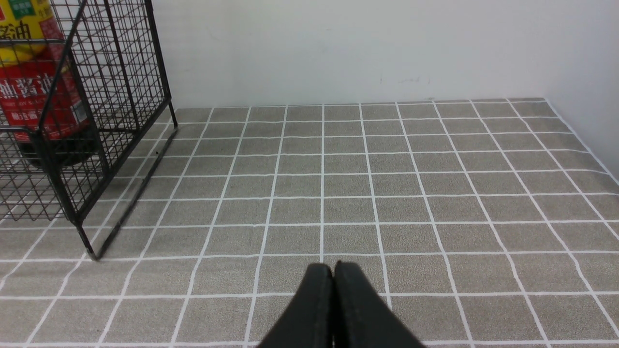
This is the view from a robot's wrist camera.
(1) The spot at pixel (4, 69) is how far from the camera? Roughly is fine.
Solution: 34 centimetres.
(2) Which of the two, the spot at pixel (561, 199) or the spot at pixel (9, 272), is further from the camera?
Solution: The spot at pixel (561, 199).
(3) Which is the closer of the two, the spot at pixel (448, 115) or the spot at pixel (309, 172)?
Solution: The spot at pixel (309, 172).
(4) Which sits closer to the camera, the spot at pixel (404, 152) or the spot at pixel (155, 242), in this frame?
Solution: The spot at pixel (155, 242).
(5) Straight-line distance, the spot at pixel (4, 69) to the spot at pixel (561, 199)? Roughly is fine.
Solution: 49 centimetres.
